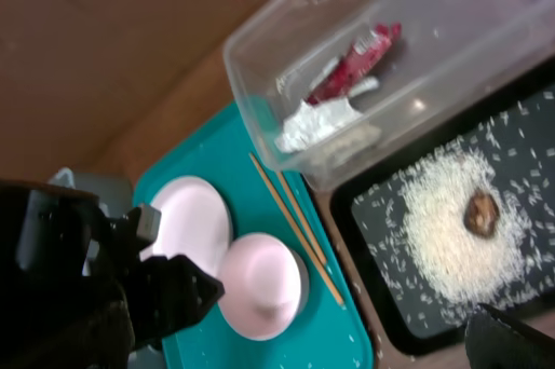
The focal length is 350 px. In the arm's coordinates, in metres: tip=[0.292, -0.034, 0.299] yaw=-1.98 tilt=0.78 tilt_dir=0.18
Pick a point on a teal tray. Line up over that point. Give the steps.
Teal tray: at (317, 356)
Going straight down, the gripper lands at: (439, 280)
Error right in the picture ≈ -0.137 m
Error up in the picture ≈ -0.090 m
Picture right, in the arm's axes = (cos(yaw), sin(yaw)) = (cos(-1.98), sin(-1.98)) = (-0.398, -0.917)
Picture up, in the arm's axes = (-sin(yaw), cos(yaw)) = (0.917, -0.398)
Move = error right × picture right + error up × picture up = -0.137 × (-0.398, -0.917) + (-0.090) × (0.917, -0.398) = (-0.028, 0.161) m
New position = tip + move = (0.292, -0.034) + (-0.028, 0.161) = (0.264, 0.127) m
Distance to move = √((-0.028)² + 0.161²) = 0.163 m
Lined up already (within 0.02 m)? 0.163 ≥ 0.02, so no
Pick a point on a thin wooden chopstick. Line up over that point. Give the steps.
Thin wooden chopstick: at (280, 201)
Going straight down, the gripper lands at: (439, 280)
Error right in the picture ≈ -0.191 m
Error up in the picture ≈ 0.095 m
Picture right, in the arm's axes = (cos(yaw), sin(yaw)) = (cos(-1.98), sin(-1.98)) = (-0.398, -0.917)
Picture up, in the arm's axes = (-sin(yaw), cos(yaw)) = (0.917, -0.398)
Move = error right × picture right + error up × picture up = -0.191 × (-0.398, -0.917) + 0.095 × (0.917, -0.398) = (0.163, 0.137) m
New position = tip + move = (0.292, -0.034) + (0.163, 0.137) = (0.455, 0.103) m
Distance to move = √(0.163² + 0.137²) = 0.213 m
Lined up already (within 0.02 m)? 0.213 ≥ 0.02, so no
